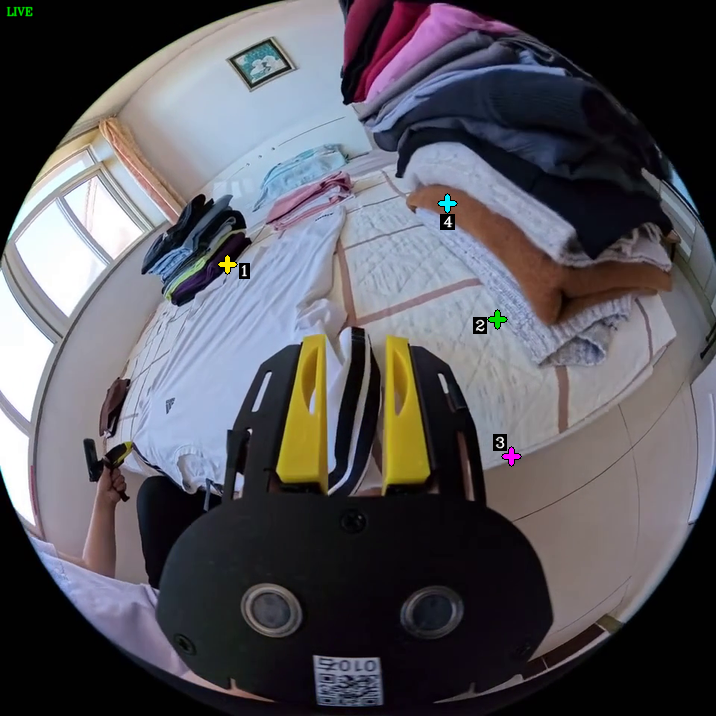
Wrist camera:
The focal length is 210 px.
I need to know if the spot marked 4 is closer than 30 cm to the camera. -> Yes.
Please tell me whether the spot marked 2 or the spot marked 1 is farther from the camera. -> The spot marked 1, I'd say.
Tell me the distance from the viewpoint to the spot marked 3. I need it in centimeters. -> I'd say 17.1 cm.
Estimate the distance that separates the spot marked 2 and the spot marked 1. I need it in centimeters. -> The distance is about 83.1 cm.
